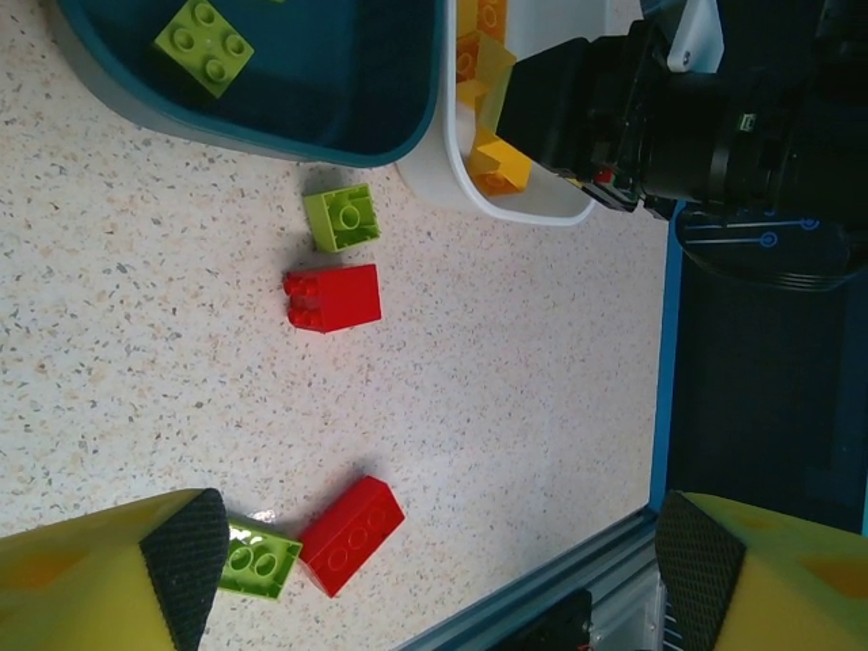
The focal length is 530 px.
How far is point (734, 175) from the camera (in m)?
0.21
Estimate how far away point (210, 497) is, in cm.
8.8
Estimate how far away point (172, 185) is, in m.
0.25
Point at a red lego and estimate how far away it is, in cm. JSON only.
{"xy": [366, 514], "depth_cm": 31.3}
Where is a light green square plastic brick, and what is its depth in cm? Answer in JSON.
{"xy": [261, 562], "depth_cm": 28.4}
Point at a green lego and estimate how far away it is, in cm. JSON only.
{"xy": [342, 216], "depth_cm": 29.6}
